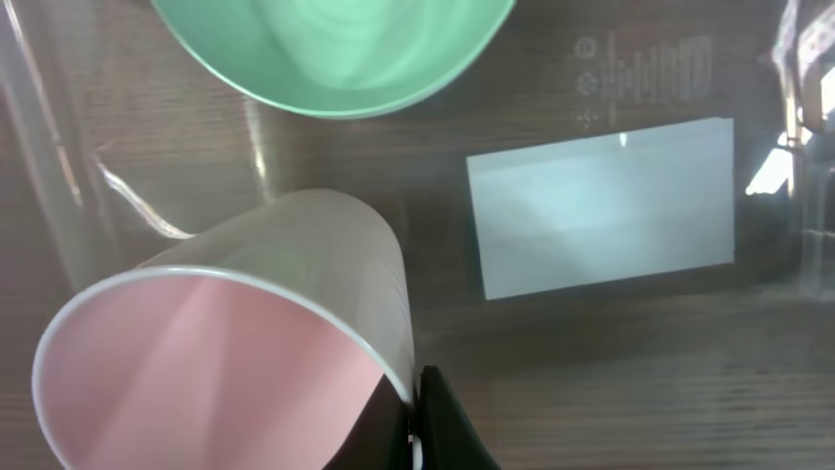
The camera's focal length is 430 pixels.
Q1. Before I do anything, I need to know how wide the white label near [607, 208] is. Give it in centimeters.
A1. Around 7cm.

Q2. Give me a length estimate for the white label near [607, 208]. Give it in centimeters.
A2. Around 12cm.

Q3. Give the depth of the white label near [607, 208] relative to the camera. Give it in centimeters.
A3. Around 20cm.

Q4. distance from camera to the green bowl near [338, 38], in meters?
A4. Around 0.17m.

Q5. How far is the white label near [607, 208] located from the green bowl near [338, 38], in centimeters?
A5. Around 14cm.

